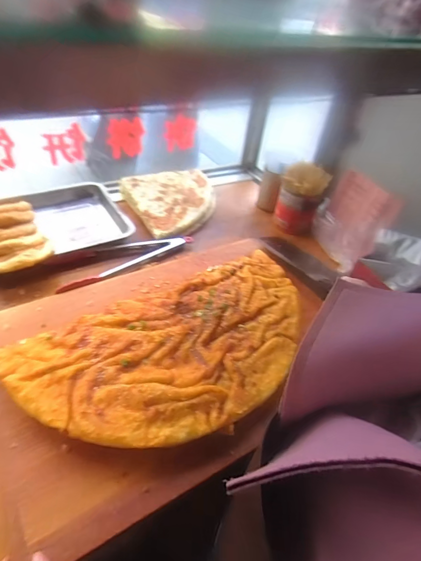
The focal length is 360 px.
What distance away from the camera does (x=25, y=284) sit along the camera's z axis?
0.682 meters

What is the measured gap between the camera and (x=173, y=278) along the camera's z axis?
71.9cm

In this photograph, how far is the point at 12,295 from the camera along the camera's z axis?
0.666 metres

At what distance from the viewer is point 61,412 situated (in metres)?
0.452

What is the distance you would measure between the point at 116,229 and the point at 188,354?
15.57 inches

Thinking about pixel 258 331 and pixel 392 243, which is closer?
pixel 258 331

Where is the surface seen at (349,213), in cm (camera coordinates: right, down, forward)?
(33.4, -16.1, 86.6)

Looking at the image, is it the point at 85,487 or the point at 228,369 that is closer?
the point at 85,487

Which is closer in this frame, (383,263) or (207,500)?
(207,500)

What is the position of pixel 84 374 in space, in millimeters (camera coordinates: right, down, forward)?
(-171, 127, 491)

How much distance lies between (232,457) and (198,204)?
0.613 metres

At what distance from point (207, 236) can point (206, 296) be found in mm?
297

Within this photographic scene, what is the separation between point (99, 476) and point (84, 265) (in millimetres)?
416

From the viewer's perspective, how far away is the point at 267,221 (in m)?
0.984

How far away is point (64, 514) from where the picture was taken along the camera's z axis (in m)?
0.409

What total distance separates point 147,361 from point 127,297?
18.4cm

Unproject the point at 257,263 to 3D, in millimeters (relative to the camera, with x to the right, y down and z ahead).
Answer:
(96, -35, 732)

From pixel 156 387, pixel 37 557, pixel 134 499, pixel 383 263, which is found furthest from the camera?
pixel 383 263

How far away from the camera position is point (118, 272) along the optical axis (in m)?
0.718

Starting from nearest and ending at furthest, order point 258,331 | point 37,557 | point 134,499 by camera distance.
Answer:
1. point 37,557
2. point 134,499
3. point 258,331

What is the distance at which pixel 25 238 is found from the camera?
687 mm

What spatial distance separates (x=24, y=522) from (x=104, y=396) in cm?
15.3

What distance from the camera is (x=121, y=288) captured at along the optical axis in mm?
684
